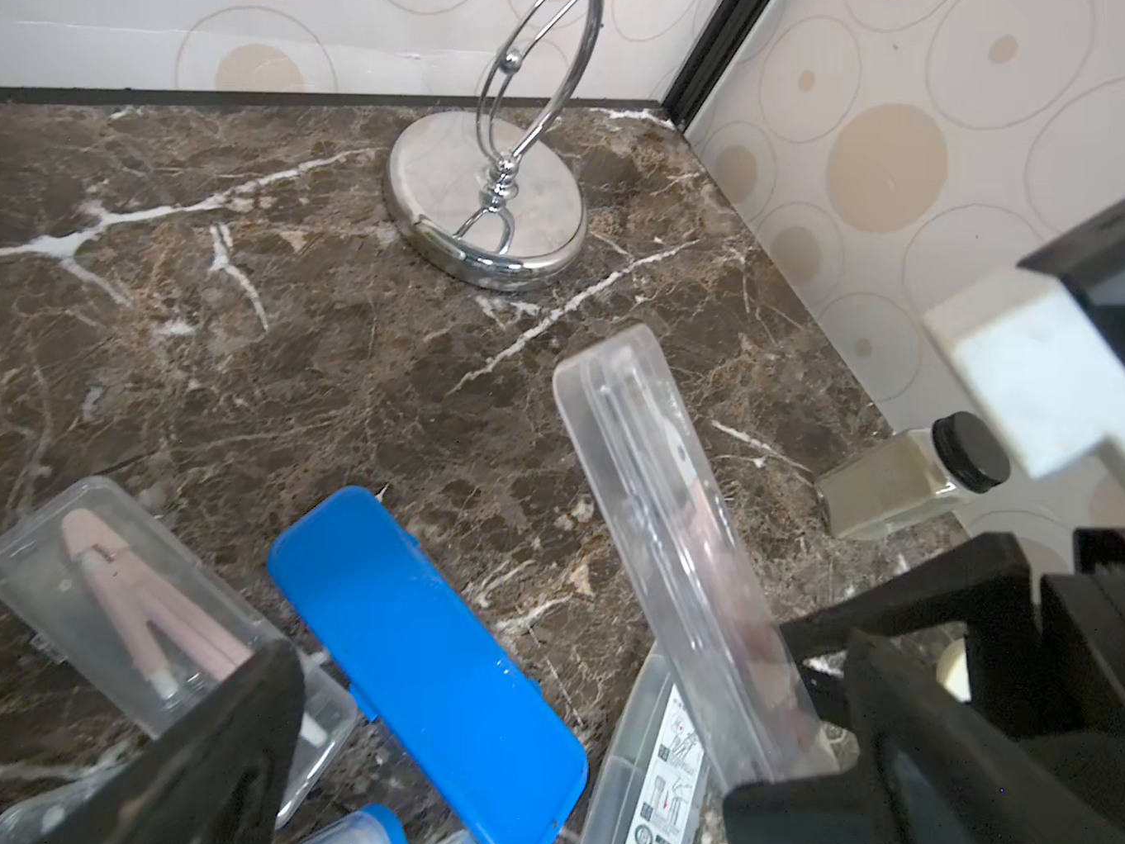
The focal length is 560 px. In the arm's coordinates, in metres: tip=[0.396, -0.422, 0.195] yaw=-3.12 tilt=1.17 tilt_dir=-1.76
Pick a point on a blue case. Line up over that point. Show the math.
Blue case: pixel (433, 675)
Going straight down, the gripper lands at: (384, 749)
Error right in the image ~ 0.011 m
Error up in the image ~ 0.023 m
Image right, in the arm's axes = (cos(yaw), sin(yaw)) = (cos(-3.12), sin(-3.12)) = (-1.000, -0.022)
Image up, in the arm's axes = (-sin(yaw), cos(yaw)) = (0.022, -1.000)
Move = error right * image right + error up * image up = 0.011 * (-1.000, -0.022) + 0.023 * (0.022, -1.000) = (-0.010, -0.023) m
New position = tip + move = (0.396, -0.422) + (-0.010, -0.023) = (0.386, -0.445) m
Distance to move = sqrt((-0.010)**2 + (-0.023)**2) = 0.025 m
Lined up before the move (within 0.02 m)? 0.025 >= 0.02, so no
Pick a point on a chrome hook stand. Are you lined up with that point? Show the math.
Chrome hook stand: pixel (460, 183)
Going straight down, the gripper lands at: (384, 749)
Error right in the image ~ -0.014 m (as if seen from straight overhead; perspective puts the point's pixel right of the landing spot)
Error up in the image ~ 0.292 m
Image right, in the arm's axes = (cos(yaw), sin(yaw)) = (cos(-3.12), sin(-3.12)) = (-1.000, -0.022)
Image up, in the arm's axes = (-sin(yaw), cos(yaw)) = (0.022, -1.000)
Move = error right * image right + error up * image up = -0.014 * (-1.000, -0.022) + 0.292 * (0.022, -1.000) = (0.020, -0.292) m
New position = tip + move = (0.396, -0.422) + (0.020, -0.292) = (0.416, -0.714) m
Distance to move = sqrt(0.020**2 + (-0.292)**2) = 0.293 m
Lined up (within 0.02 m)? 0.293 >= 0.02, so no
